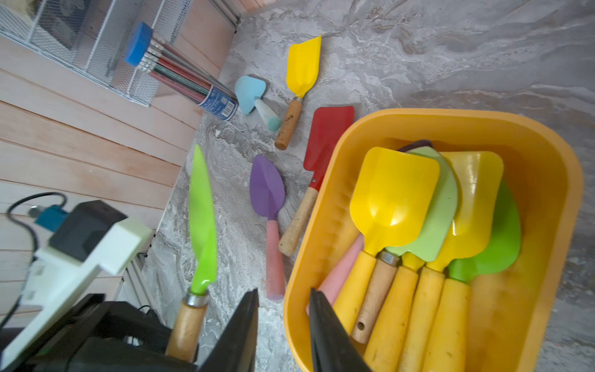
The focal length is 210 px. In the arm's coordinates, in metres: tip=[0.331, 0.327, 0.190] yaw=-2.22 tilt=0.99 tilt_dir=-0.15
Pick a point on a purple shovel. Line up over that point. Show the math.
Purple shovel: pixel (267, 189)
Where the gripper would land: (373, 284)
Error right in the picture ≈ -0.161 m
Error up in the picture ≈ 0.130 m
Picture right, in the arm's axes = (cos(yaw), sin(yaw)) = (cos(-2.22), sin(-2.22)) = (-0.605, -0.797)
Picture up, in the arm's axes = (-sin(yaw), cos(yaw)) = (0.797, -0.605)
Move = error right * picture right + error up * picture up = -0.161 * (-0.605, -0.797) + 0.130 * (0.797, -0.605) = (0.201, 0.050) m
Target = tip + move = (0.331, 0.327) + (0.201, 0.050) = (0.532, 0.377) m
Length of the move = sqrt(0.201^2 + 0.050^2) = 0.207 m
Lined up before moving (within 0.02 m)? 0.207 >= 0.02, so no
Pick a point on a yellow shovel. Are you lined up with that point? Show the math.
Yellow shovel: pixel (304, 53)
Where the gripper would land: (373, 284)
Error right in the picture ≈ -0.068 m
Error up in the picture ≈ 0.339 m
Picture right, in the arm's axes = (cos(yaw), sin(yaw)) = (cos(-2.22), sin(-2.22)) = (-0.605, -0.797)
Picture up, in the arm's axes = (-sin(yaw), cos(yaw)) = (0.797, -0.605)
Move = error right * picture right + error up * picture up = -0.068 * (-0.605, -0.797) + 0.339 * (0.797, -0.605) = (0.311, -0.151) m
Target = tip + move = (0.331, 0.327) + (0.311, -0.151) = (0.642, 0.176) m
Length of the move = sqrt(0.311^2 + (-0.151)^2) = 0.346 m
Lined up (within 0.02 m)? 0.346 >= 0.02, so no
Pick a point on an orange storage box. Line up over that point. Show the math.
Orange storage box: pixel (513, 296)
Where the gripper would land: (373, 284)
Error right in the picture ≈ 0.097 m
Error up in the picture ≈ -0.003 m
Picture right, in the arm's axes = (cos(yaw), sin(yaw)) = (cos(-2.22), sin(-2.22)) = (-0.605, -0.797)
Picture up, in the arm's axes = (-sin(yaw), cos(yaw)) = (0.797, -0.605)
Move = error right * picture right + error up * picture up = 0.097 * (-0.605, -0.797) + (-0.003) * (0.797, -0.605) = (-0.061, -0.075) m
Target = tip + move = (0.331, 0.327) + (-0.061, -0.075) = (0.270, 0.252) m
Length of the move = sqrt((-0.061)^2 + (-0.075)^2) = 0.097 m
Lined up before moving (within 0.02 m)? 0.097 >= 0.02, so no
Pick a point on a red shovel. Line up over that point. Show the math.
Red shovel: pixel (333, 119)
Where the gripper would land: (373, 284)
Error right in the picture ≈ -0.030 m
Error up in the picture ≈ 0.200 m
Picture right, in the arm's axes = (cos(yaw), sin(yaw)) = (cos(-2.22), sin(-2.22)) = (-0.605, -0.797)
Picture up, in the arm's axes = (-sin(yaw), cos(yaw)) = (0.797, -0.605)
Move = error right * picture right + error up * picture up = -0.030 * (-0.605, -0.797) + 0.200 * (0.797, -0.605) = (0.178, -0.097) m
Target = tip + move = (0.331, 0.327) + (0.178, -0.097) = (0.509, 0.230) m
Length of the move = sqrt(0.178^2 + (-0.097)^2) = 0.203 m
Lined up before moving (within 0.02 m)? 0.203 >= 0.02, so no
